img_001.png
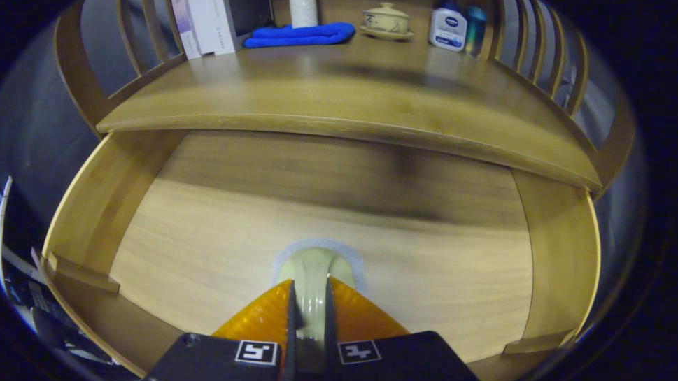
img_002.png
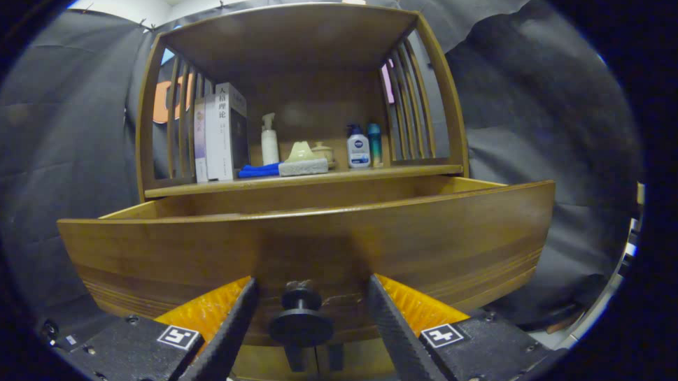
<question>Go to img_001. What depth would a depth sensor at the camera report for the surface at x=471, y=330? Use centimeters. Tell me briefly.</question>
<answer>That's 13.2 cm.</answer>
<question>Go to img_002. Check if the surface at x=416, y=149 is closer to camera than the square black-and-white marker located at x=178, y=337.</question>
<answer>No</answer>
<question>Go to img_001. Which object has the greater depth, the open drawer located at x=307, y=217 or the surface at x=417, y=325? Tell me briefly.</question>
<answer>The open drawer located at x=307, y=217, I'd say.</answer>
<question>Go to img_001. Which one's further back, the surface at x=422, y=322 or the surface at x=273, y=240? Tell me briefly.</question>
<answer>Probably the surface at x=273, y=240.</answer>
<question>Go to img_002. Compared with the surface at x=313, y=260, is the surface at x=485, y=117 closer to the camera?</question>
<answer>No</answer>
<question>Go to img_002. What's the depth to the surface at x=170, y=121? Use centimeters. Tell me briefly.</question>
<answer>34.8 cm from the camera.</answer>
